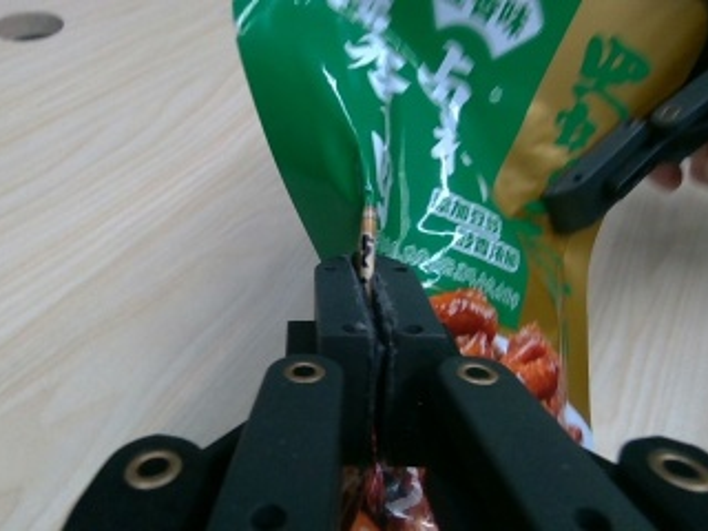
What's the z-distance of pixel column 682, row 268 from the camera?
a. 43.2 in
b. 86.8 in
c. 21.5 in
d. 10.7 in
d

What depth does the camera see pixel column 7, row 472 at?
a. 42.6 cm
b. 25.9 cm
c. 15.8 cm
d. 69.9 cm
c

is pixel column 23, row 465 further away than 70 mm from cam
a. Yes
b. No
a

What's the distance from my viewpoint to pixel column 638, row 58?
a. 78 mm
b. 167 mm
b

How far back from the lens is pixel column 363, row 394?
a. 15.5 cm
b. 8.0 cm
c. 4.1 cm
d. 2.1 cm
b

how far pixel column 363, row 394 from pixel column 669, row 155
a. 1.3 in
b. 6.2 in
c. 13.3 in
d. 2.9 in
b

